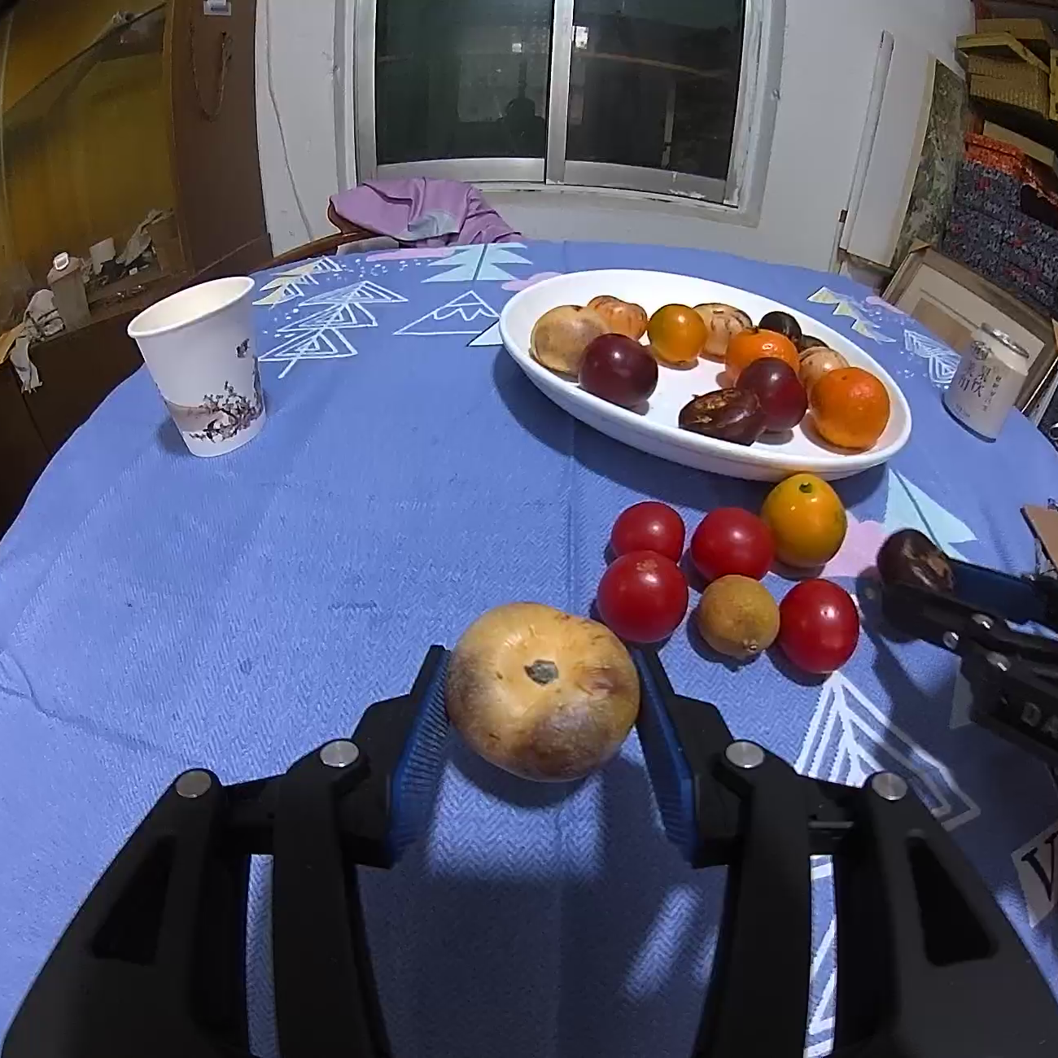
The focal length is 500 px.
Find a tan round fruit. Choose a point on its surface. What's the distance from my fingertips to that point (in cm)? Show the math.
Where the fingertips would meet: pixel (538, 667), depth ≈ 13.1 cm
Tan round fruit: pixel (540, 696), depth ≈ 10.0 cm
Ahead = object depth - fingertip depth = 10.0 - 13.1 = -3.1 cm
Right of the fingertips ≈ 0.0 cm
Down from the fingertips ≈ -0.2 cm
Distance = √(ahead² + right² + down²) = √((-3.1)² + 0.0² + (-0.2)²) = 3.1 cm
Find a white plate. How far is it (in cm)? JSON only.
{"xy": [653, 431], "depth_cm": 19.1}
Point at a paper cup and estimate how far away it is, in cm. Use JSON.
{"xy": [197, 336], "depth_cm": 17.9}
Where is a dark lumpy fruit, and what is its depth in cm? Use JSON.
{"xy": [726, 413], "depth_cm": 20.5}
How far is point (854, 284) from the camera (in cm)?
53.4
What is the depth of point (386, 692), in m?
0.146
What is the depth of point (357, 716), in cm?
13.9
